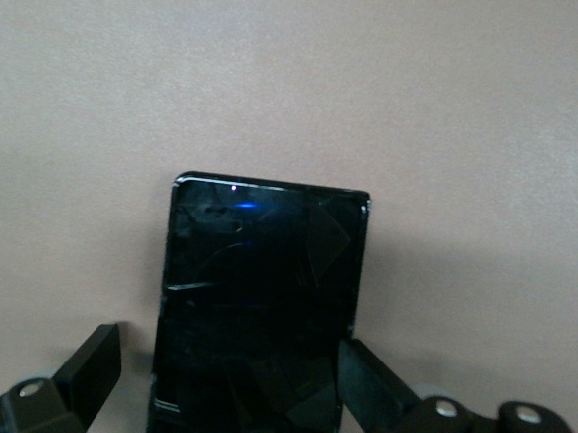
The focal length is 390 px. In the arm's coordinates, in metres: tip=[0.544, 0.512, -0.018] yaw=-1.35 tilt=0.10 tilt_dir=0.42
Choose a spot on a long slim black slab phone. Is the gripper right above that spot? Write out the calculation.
Long slim black slab phone: at (260, 304)
Where the gripper would land: (236, 336)
Offset right in the picture ≈ 0.011 m
Offset up in the picture ≈ 0.022 m
Picture right, in the arm's axes = (cos(yaw), sin(yaw)) = (cos(-1.35), sin(-1.35)) = (0.219, -0.976)
Picture up, in the arm's axes = (-sin(yaw), cos(yaw)) = (0.976, 0.219)
Move = offset right × picture right + offset up × picture up = 0.011 × (0.219, -0.976) + 0.022 × (0.976, 0.219) = (0.024, -0.006) m
Goal = tip + move = (0.544, 0.512) + (0.024, -0.006) = (0.568, 0.506) m
Distance to move = √(0.024² + (-0.006)²) = 0.025 m
Lined up (within 0.02 m)? 0.025 ≥ 0.02, so no
